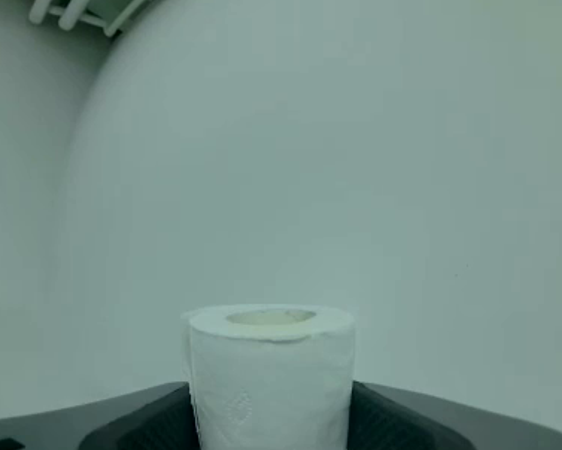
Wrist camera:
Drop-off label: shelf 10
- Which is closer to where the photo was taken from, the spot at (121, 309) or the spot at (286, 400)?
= spot at (286, 400)
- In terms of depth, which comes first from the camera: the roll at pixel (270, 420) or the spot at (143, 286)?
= roll at pixel (270, 420)
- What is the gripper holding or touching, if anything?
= A white paper roll.
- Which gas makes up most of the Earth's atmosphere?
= Nitrogen.
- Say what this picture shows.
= A white paper roll stands upright between dark gripper fingers, with a plain pale surface filling most of the view.
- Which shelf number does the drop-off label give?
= The label gives shelf 10.
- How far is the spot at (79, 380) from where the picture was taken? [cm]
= 26.0
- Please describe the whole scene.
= Most of the view is a smooth, pale surface with a slight green-blue tint. A white paper roll is at the bottom, with dark ridged gripper parts on either side of it. Some pale bars, perhaps part of a rack, show in the top left corner.
